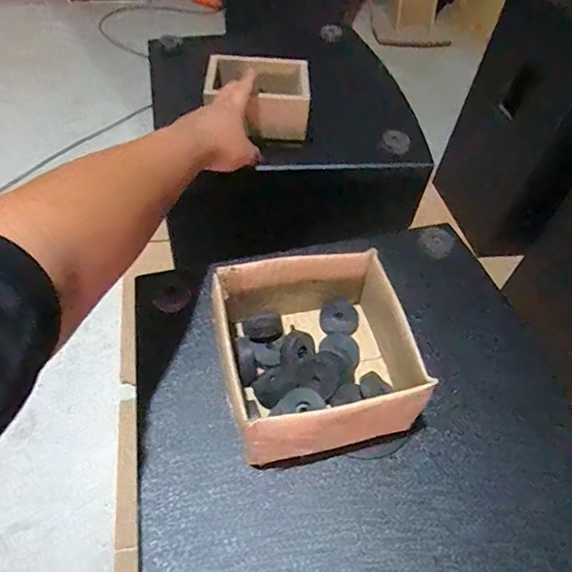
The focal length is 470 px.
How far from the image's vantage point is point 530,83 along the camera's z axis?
3.956 feet

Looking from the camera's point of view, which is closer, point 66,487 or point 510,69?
point 66,487

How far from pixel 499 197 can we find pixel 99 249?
1252mm

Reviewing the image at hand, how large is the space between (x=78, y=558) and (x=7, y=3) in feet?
6.67

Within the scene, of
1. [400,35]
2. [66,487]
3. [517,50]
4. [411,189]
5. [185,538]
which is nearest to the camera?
[185,538]

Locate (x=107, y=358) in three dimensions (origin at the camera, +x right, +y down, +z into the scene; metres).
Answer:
(-0.420, 0.170, 1.109)

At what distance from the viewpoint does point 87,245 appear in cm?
30.8

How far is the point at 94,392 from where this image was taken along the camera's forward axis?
1085 millimetres

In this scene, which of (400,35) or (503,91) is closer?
(503,91)

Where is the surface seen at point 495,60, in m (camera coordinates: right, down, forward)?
(0.555, -0.598, 1.251)

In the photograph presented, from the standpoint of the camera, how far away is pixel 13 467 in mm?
992

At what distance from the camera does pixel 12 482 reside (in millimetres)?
975

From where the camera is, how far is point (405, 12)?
2034mm

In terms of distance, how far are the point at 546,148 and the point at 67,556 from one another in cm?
141.4

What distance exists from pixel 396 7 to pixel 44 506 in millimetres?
2169

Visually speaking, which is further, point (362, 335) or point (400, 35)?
point (400, 35)

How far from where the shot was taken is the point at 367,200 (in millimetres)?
769

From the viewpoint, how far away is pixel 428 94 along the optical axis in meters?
2.29

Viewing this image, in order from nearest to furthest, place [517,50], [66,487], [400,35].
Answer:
[66,487] < [517,50] < [400,35]

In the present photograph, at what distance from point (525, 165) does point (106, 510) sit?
4.260 feet

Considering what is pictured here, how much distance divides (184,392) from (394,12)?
2.10 m

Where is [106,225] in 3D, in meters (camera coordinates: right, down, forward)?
(-0.125, -0.042, 0.328)

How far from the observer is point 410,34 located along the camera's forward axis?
6.905 feet
